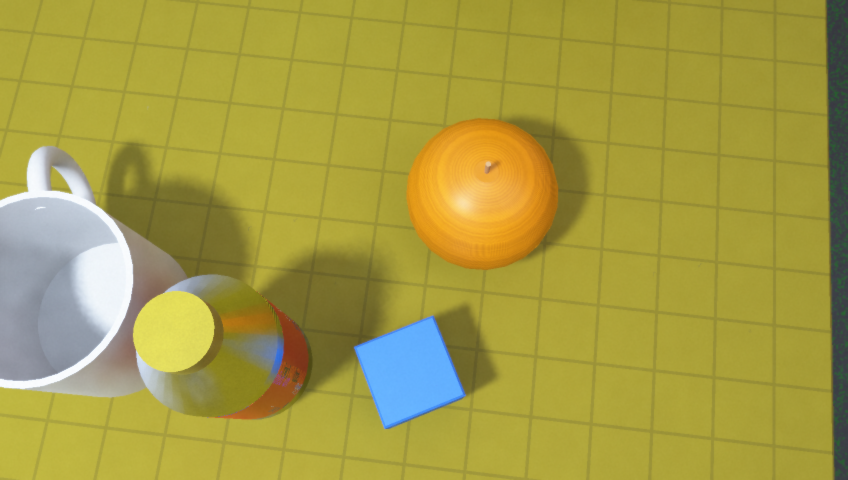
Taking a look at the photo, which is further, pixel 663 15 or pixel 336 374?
pixel 663 15

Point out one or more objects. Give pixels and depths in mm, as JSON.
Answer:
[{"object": "block", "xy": [409, 372], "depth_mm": 367}, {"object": "bottle", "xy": [221, 350], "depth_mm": 291}]

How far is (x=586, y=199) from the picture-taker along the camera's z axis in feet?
1.42

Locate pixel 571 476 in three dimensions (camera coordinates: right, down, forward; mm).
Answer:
(78, 125, 395)

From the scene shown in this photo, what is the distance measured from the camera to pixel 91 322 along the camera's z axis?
413 mm

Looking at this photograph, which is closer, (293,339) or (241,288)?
(241,288)

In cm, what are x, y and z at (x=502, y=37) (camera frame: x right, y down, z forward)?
(4.8, -12.4, 45.9)

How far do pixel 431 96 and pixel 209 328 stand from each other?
0.23 m

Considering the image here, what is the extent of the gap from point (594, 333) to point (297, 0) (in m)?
0.27

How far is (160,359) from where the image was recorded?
10.77 inches

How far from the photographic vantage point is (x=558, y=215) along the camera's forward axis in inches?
16.95

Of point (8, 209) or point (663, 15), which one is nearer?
point (8, 209)

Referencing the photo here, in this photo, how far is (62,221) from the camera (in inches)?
14.83

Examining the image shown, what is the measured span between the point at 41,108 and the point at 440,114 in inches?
9.44

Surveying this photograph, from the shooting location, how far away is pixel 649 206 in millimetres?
431

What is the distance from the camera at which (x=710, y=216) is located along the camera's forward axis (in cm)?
43.0

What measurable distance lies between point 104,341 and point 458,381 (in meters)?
0.16

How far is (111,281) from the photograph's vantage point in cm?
41.9
